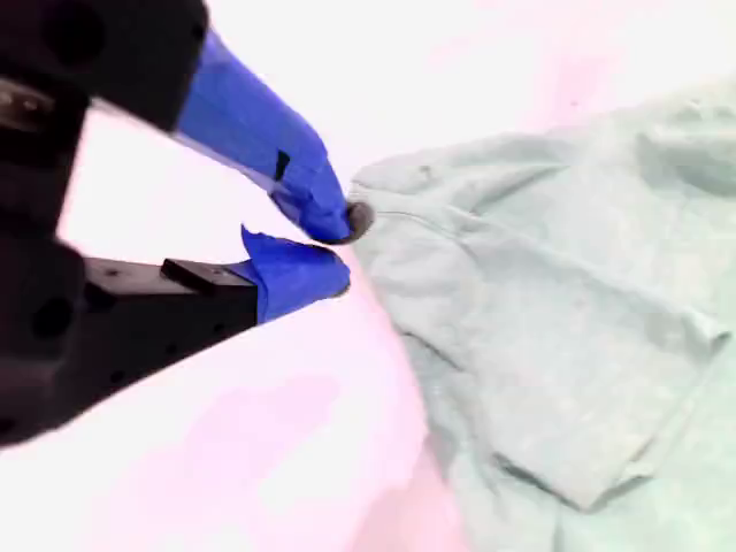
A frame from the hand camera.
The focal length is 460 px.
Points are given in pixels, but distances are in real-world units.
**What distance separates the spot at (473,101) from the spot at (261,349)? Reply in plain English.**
Roughly 6.3 inches in a straight line.

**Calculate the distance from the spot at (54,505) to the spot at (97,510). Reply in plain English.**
Estimated: 1.3 inches.

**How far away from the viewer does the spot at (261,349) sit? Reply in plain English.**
Estimated at 8.8 inches.

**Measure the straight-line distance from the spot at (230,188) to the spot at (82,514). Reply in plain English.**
approx 7.6 inches

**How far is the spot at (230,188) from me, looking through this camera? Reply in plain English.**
10.8 inches, roughly.

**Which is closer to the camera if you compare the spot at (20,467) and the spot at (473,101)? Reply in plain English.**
The spot at (473,101) is nearer.

